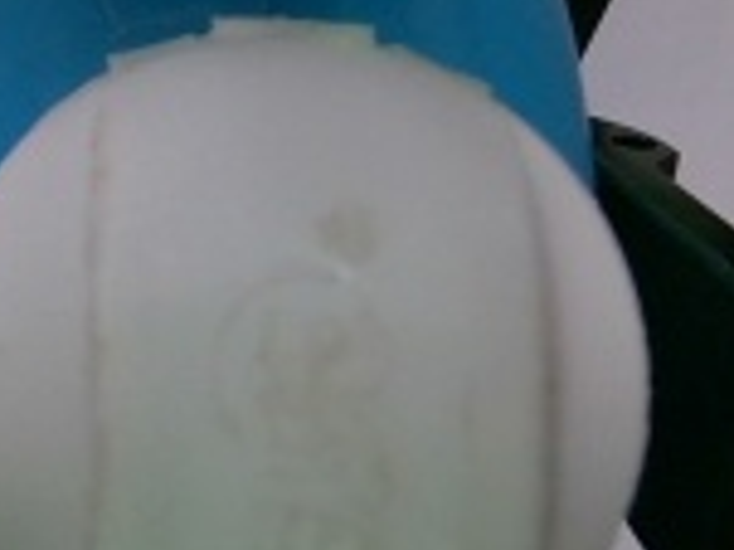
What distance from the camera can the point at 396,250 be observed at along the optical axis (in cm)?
5.9

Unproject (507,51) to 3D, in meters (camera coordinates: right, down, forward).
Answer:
(0.011, -0.018, 0.087)

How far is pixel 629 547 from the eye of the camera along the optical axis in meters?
0.29

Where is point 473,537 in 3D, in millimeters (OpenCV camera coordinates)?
(5, 13, 58)

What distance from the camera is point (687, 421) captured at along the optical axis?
9.3 cm

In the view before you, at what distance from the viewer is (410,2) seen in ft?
0.27

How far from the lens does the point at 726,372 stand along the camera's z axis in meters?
0.09

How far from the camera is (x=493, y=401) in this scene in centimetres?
5.9

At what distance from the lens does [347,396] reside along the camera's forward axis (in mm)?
56

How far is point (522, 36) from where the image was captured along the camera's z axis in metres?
0.09

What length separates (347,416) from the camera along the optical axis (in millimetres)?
56

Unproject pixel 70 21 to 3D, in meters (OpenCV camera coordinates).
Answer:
(-0.022, -0.019, 0.076)
